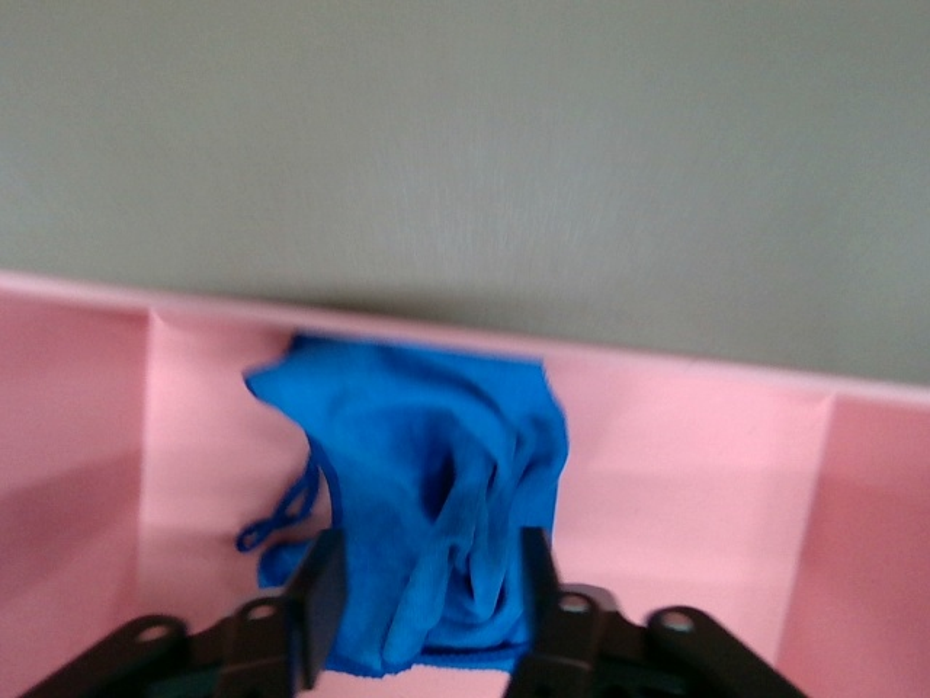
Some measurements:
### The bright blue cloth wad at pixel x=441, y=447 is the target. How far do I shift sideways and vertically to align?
right: 0.1 centimetres / up: 1.9 centimetres

